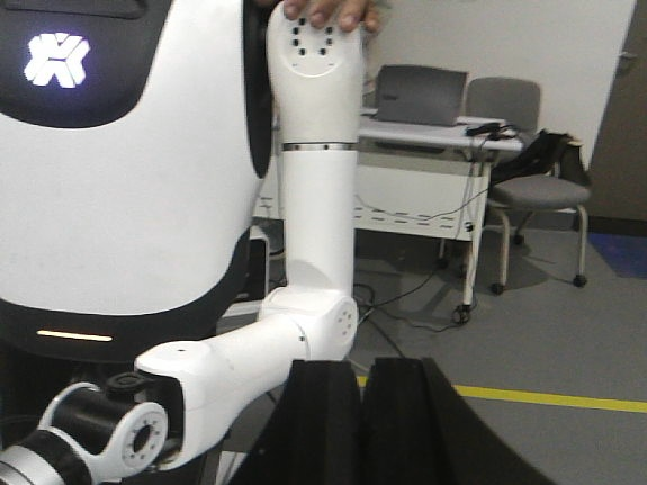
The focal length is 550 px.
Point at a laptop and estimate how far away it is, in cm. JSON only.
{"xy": [413, 95], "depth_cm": 227.2}
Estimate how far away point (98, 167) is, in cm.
52.8
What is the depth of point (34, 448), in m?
0.370
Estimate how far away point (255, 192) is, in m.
0.662
